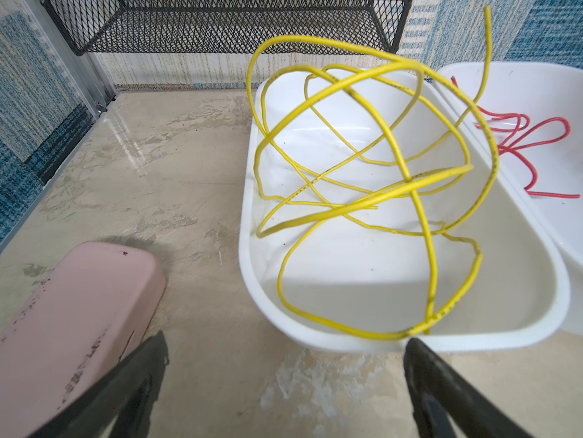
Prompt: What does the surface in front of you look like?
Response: It is a glossy, beige-brown surface with some worn or scuffed patches.

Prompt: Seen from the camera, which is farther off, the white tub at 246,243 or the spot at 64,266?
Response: The spot at 64,266

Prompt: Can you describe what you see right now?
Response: I see a tangled yellow wire in a white tub, with a red wire in another white tub to the right, a pink rounded object on the left, and a black mesh basket at the back.

